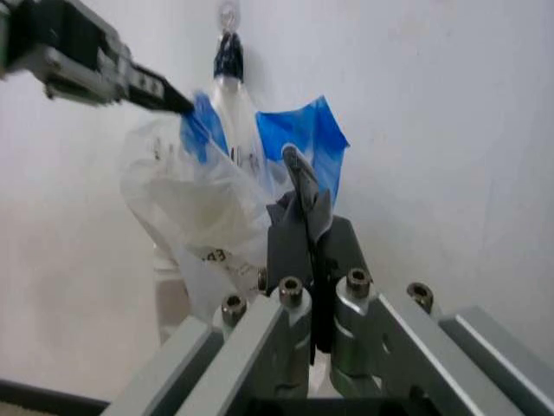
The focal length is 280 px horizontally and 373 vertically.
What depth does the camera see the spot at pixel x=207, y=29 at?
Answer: About 18 in.
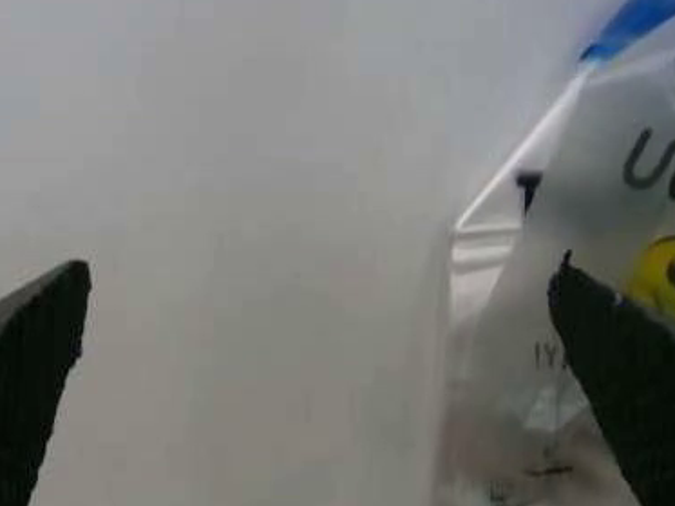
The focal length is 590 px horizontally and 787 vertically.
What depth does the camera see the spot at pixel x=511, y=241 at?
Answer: About 17 in.
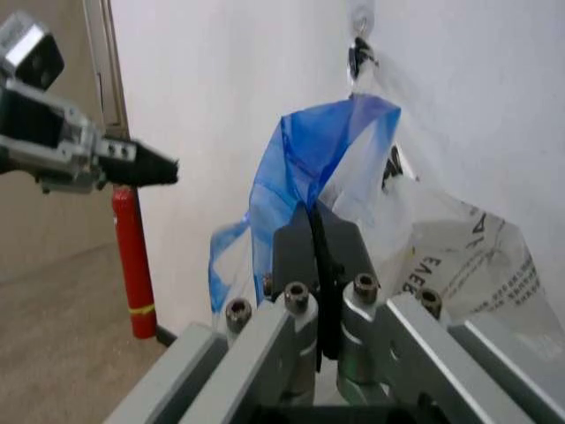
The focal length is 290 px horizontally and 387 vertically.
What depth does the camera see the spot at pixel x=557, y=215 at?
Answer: About 14 in.
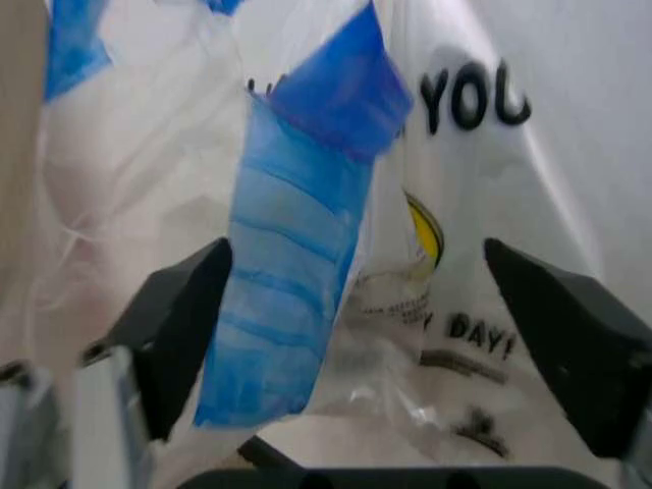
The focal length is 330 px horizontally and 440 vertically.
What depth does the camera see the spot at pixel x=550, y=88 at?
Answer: About 10 in.
